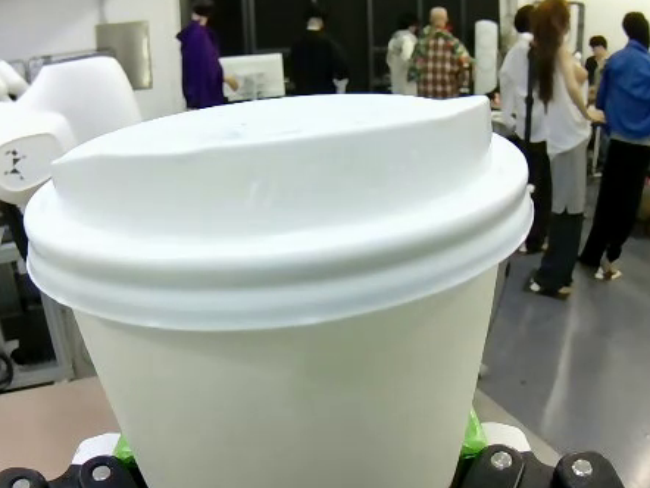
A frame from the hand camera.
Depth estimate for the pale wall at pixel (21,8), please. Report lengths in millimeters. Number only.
5040
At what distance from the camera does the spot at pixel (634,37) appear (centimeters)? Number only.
277.8
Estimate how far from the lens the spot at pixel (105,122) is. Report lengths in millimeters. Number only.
472
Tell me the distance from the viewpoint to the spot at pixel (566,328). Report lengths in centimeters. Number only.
263.6
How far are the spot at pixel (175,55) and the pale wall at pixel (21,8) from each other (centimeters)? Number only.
198.3
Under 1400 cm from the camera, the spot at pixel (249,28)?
Yes
